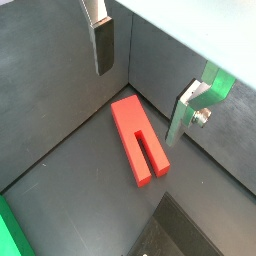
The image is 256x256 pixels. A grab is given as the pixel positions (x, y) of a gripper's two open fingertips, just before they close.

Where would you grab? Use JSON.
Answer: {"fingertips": [[119, 152], [154, 129]]}

